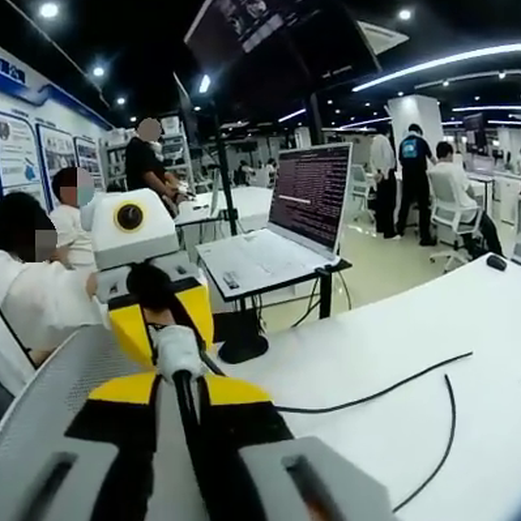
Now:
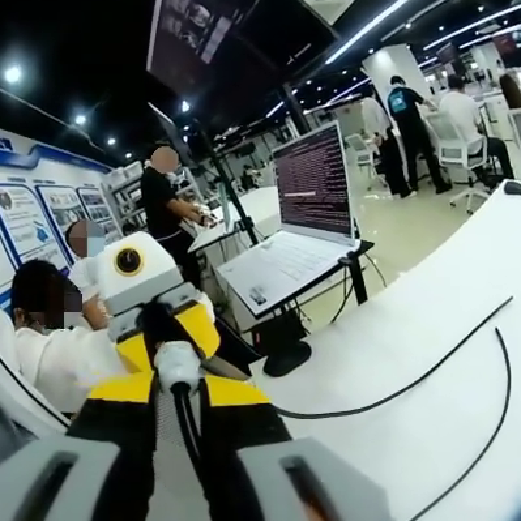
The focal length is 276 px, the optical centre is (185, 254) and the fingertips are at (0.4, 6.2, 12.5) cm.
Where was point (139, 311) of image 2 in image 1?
[128, 270]
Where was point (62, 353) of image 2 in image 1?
[35, 284]
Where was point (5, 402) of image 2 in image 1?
out of view
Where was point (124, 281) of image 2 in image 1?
[121, 236]
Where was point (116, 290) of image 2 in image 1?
[111, 244]
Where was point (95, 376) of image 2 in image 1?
[64, 317]
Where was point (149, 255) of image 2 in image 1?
[151, 216]
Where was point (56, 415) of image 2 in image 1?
[18, 345]
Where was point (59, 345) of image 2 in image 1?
[34, 275]
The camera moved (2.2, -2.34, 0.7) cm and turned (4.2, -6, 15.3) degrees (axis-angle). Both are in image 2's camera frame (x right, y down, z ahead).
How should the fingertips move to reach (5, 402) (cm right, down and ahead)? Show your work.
Match in image 1: out of view, so can't triangulate
Depth ≈ 22.3 cm
Right of the camera ≈ -19.7 cm
Down from the camera ≈ 16.4 cm
From the fingertips = (right, down, depth) − fingertips = (-19.7, 16.4, 22.3) − (0.4, 6.2, 12.5) = (-20.1, 10.2, 9.8) cm
Would the fingertips close on that exact spot? no
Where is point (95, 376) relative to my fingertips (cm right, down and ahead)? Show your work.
Match in image 1: (64, 317)
Lens distortion: significant, but it mostly cancels in the depth
With the camera's turn undone = (64, 317) rotated by (-4.2, 6, -15.3) degrees = (117, 362)
Shift in x = 117 − 95 = 22 px
Pixels from centre = 117 − 185 = -68 px
Depth = (focal length × move right − pixels from centre × move ahead) / shift = (276 × 2.2 − (-68) × 0.7) / 22 = (607.2 − (-47.6)) / 22 = 654.8 / 22 = 29.8 cm
Right of the camera ≈ -10.8 cm
Down from the camera ≈ 14.8 cm
From the fingertips = (right, down, depth) − fingertips = (-10.8, 14.8, 29.8) − (0.4, 6.2, 12.5) = (-11.2, 8.6, 17.3) cm
Would the fingertips close on that exact spot? no
